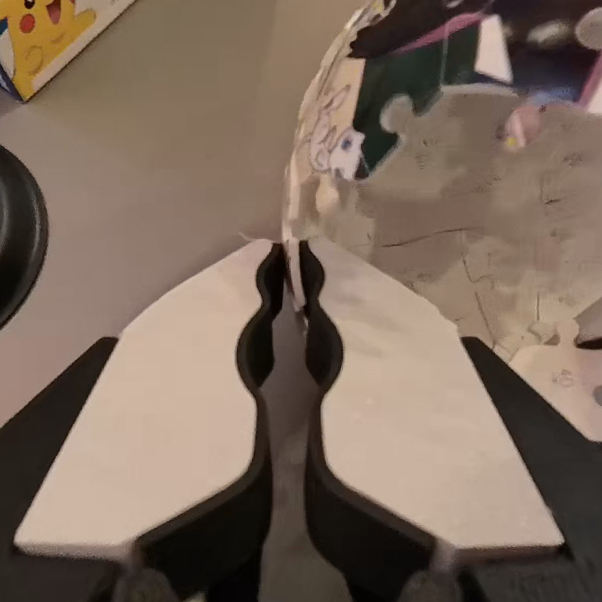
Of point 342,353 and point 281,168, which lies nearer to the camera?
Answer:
point 342,353
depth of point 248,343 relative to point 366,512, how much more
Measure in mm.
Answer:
27
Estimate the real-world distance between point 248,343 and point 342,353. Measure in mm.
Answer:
16
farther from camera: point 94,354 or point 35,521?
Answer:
point 94,354
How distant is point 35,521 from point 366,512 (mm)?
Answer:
39
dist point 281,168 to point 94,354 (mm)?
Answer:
130
